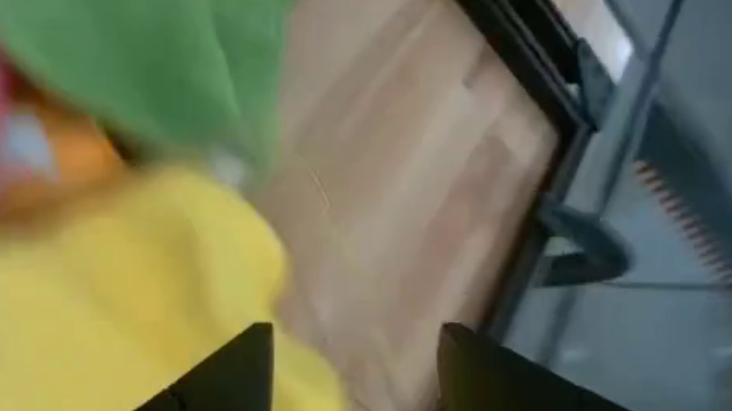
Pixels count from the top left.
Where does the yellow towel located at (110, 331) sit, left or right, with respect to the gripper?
left
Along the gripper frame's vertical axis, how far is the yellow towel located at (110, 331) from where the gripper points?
3.3 centimetres down
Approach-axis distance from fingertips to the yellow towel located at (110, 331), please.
6.4 centimetres
